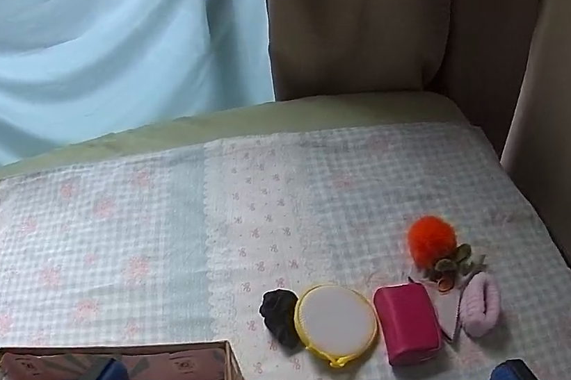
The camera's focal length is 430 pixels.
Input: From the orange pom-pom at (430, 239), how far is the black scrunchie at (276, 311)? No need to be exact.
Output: roughly 23 centimeters
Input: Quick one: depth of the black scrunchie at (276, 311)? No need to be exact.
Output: roughly 54 centimeters
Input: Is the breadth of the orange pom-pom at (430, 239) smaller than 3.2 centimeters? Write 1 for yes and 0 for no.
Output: 0
